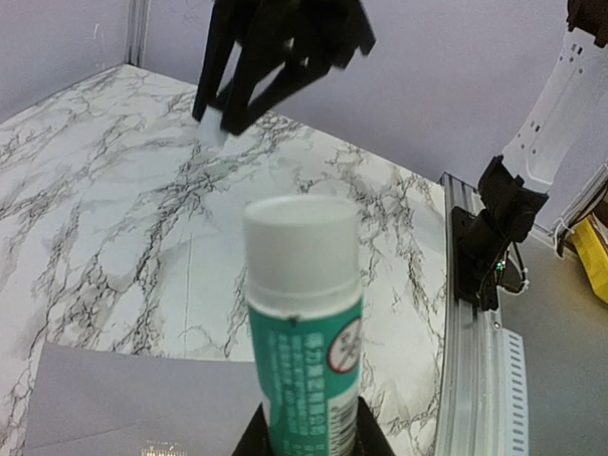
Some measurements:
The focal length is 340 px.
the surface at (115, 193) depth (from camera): 35.1 cm
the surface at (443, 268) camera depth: 41.6 cm
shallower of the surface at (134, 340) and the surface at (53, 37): the surface at (134, 340)
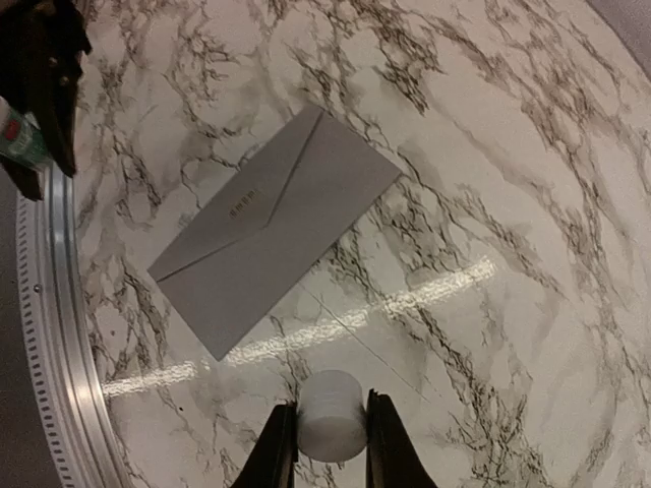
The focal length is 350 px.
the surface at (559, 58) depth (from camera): 28.4 cm
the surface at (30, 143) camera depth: 12.5 cm
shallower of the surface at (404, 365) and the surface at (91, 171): the surface at (404, 365)
